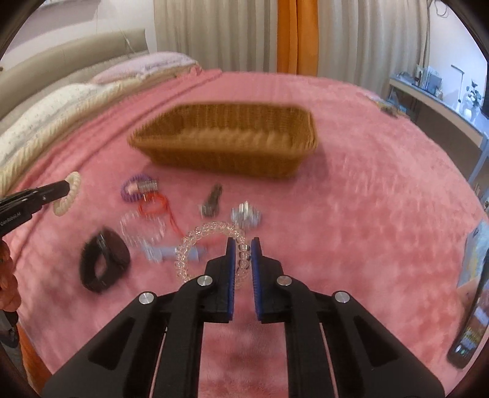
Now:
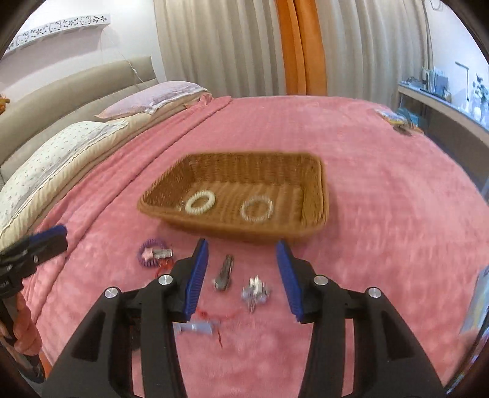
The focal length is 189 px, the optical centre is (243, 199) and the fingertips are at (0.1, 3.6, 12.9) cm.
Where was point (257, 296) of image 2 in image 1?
[248, 218]
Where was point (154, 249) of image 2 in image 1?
[140, 183]
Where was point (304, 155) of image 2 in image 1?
[293, 107]
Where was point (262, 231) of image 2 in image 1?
[254, 151]
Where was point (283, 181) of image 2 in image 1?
[272, 129]
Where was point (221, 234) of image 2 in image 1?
[209, 168]
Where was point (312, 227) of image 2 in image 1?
[303, 150]
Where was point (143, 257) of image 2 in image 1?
[126, 190]
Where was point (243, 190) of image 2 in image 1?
[232, 134]
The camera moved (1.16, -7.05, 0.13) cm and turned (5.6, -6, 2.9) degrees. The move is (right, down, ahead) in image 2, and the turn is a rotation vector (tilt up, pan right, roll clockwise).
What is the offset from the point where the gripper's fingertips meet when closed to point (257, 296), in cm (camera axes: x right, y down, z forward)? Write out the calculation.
In image 1: (248, 218)
Lens distortion: too large to triangulate
Depth by eye ≈ 19.4 cm
Right of the camera ≈ 1.6 cm
Down from the camera ≈ 10.9 cm
From the fingertips = (right, down, depth) − fingertips = (1.6, 10.9, 19.4) − (0.1, 3.6, 12.9) = (1.5, 7.3, 6.5) cm
Would closing now pinch that exact spot? no
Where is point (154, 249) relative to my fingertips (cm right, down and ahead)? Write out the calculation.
In image 1: (140, 183)
Lens distortion: too large to triangulate
Depth by eye ≈ 26.8 cm
Right of the camera ≈ -14.1 cm
Down from the camera ≈ 7.9 cm
From the fingertips = (right, down, depth) − fingertips = (-14.1, 7.9, 26.8) − (0.1, 3.6, 12.9) = (-14.2, 4.3, 13.9) cm
Would closing now pinch that exact spot? no
